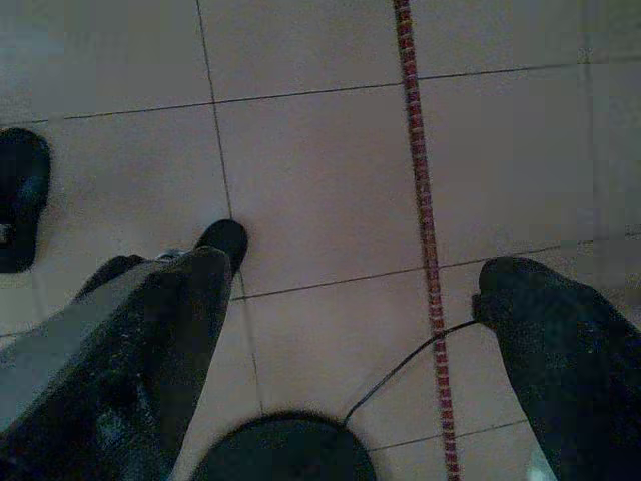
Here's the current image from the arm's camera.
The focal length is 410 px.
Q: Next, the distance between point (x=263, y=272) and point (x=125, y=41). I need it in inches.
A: 15.6in
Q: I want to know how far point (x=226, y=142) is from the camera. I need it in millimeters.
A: 617mm
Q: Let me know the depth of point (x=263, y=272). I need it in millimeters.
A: 646mm
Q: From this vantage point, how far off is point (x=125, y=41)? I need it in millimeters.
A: 588mm
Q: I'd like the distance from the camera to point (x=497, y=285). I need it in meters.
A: 0.093m
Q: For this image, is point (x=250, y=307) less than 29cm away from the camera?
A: No
